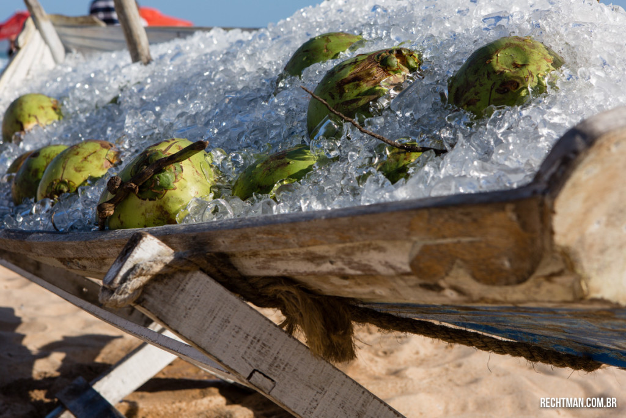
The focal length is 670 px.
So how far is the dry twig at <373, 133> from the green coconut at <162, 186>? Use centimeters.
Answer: roughly 37.5 centimeters
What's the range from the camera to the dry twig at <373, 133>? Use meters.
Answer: roughly 1.018 meters
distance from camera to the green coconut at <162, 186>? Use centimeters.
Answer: roughly 113.3 centimeters
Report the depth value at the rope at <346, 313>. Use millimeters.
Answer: roughly 1050 millimeters
